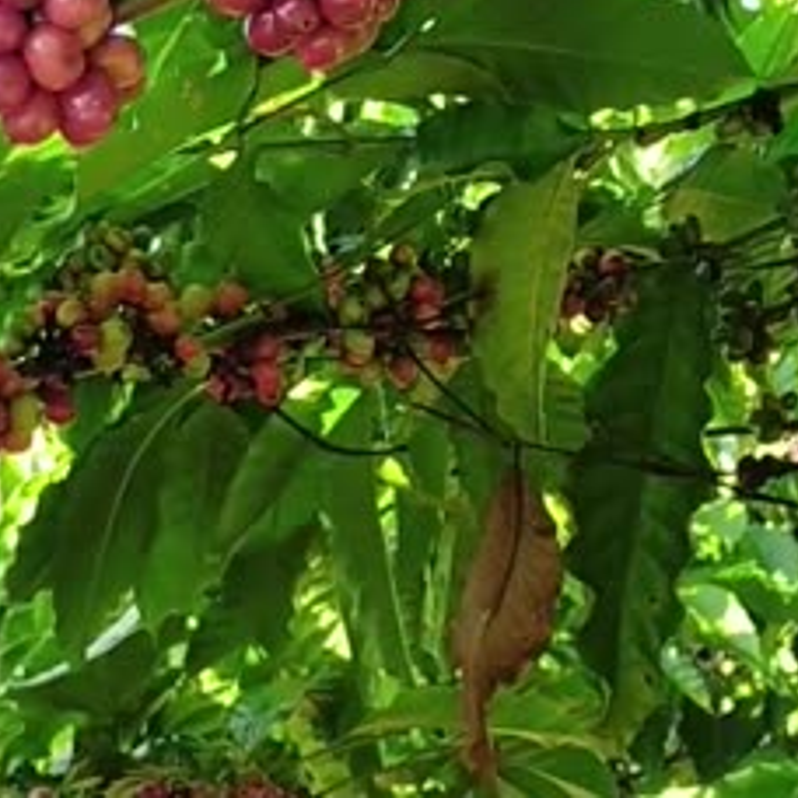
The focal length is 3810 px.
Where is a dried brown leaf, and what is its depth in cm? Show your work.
Pixel: (505, 610)
Edges: (470, 771), (526, 481)
Size in pixels = √((526 - 470)² + (771 - 481)²) = 295 px
True size ≈ 11.0 cm
Depth = focal length · true size / size in pixels = 3810 · 11.0 / 295 = 142.1 cm
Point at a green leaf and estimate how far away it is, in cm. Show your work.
Pixel: (638, 495)
Edges: (610, 733), (670, 267)
Size in pixels = √((670 - 610)² + (733 - 267)²) = 470 px
True size ≈ 19.1 cm
Depth = focal length · true size / size in pixels = 3810 · 19.1 / 470 = 154.8 cm
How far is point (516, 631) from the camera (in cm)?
140.4
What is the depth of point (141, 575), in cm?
167.7
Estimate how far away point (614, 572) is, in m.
1.525
